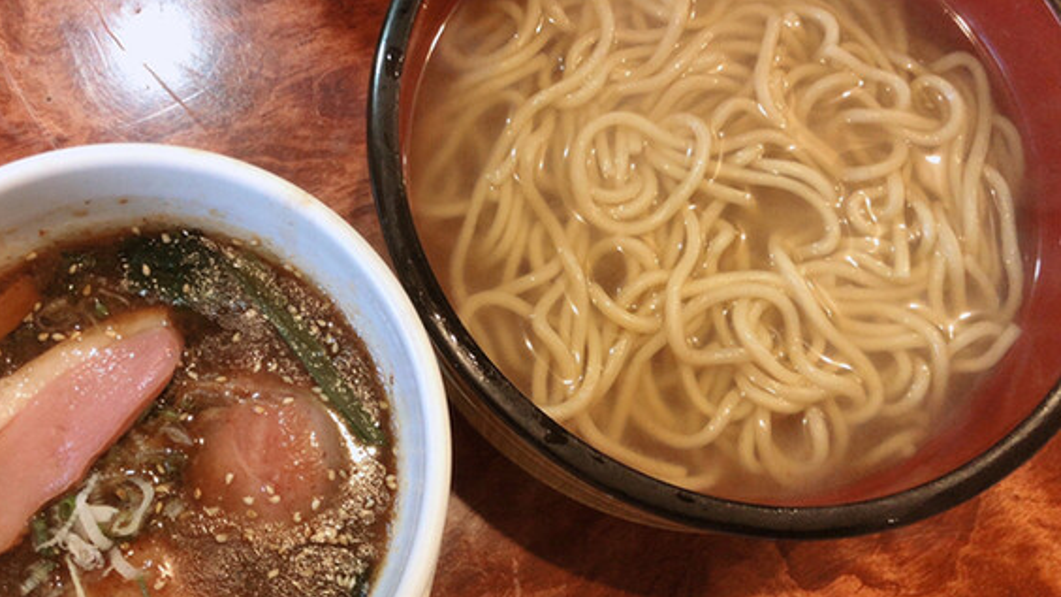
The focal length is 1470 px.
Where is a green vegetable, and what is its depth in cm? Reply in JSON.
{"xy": [236, 289], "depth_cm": 33.5}
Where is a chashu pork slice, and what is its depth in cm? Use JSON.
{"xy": [38, 434], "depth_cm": 31.9}
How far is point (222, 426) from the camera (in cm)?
32.6
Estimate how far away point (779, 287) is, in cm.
37.7
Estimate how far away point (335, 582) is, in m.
0.319
